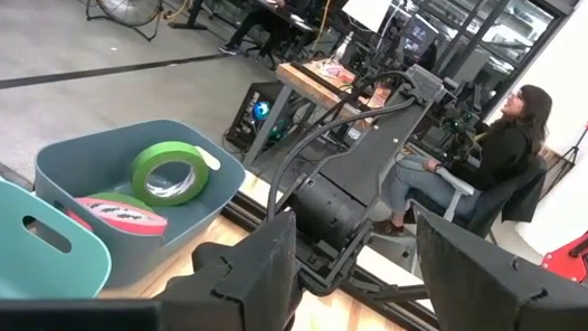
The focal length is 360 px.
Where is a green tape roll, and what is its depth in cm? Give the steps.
Location: (168, 152)
Endpoints: (133, 173), (208, 173)
Span in the image = 208 - 133 = 75 px
Physical span ~ 11.6 cm
Depth = focal length * physical span / span in the image = 360 * 11.6 / 75 = 55.7 cm
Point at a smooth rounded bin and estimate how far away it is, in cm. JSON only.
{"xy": [18, 267], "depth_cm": 38.8}
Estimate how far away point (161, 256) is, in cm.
49.1
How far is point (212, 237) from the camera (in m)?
0.623
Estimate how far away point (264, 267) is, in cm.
6.9
